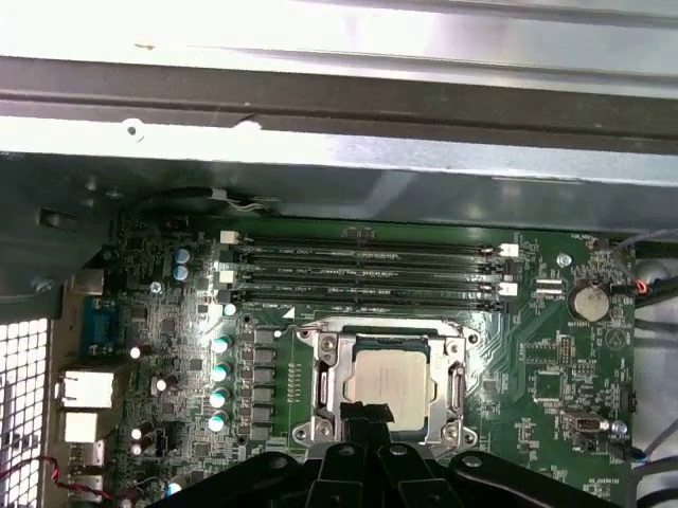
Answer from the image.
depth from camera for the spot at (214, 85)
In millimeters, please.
83
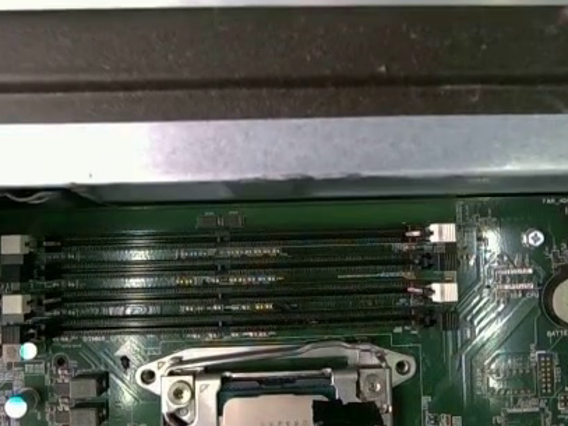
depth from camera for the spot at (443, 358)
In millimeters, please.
205
